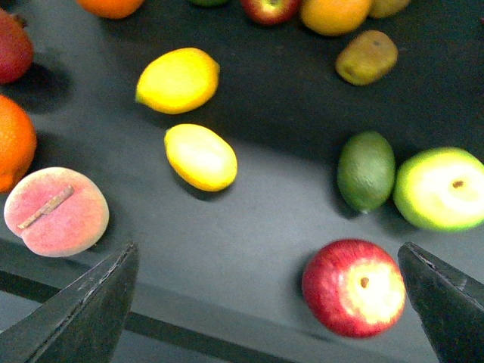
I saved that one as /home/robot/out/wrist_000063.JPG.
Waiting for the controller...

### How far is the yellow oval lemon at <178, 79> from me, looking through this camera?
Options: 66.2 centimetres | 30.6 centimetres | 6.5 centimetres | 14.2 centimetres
30.6 centimetres

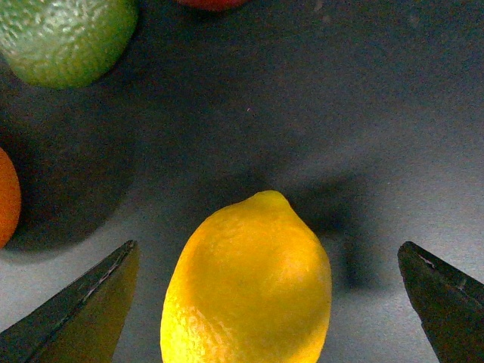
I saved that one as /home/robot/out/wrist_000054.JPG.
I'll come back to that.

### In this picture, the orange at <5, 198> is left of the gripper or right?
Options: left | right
left

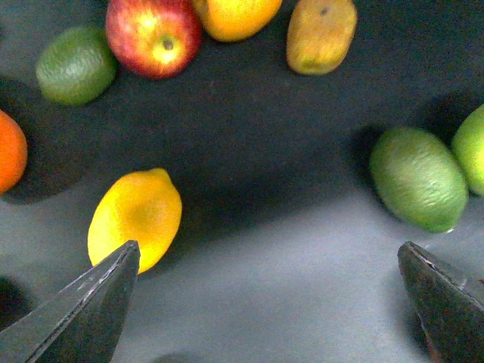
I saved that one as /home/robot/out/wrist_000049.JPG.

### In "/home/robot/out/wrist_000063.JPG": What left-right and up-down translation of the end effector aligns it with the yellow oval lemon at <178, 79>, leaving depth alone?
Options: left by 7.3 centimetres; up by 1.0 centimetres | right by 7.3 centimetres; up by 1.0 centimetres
left by 7.3 centimetres; up by 1.0 centimetres

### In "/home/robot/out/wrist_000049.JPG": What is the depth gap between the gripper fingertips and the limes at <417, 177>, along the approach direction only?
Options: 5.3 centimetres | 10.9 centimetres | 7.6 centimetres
10.9 centimetres

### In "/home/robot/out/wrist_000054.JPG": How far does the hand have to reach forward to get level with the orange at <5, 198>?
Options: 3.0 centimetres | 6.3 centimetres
6.3 centimetres

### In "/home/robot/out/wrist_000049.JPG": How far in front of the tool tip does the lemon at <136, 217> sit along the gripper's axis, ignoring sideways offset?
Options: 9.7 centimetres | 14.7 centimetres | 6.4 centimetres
9.7 centimetres

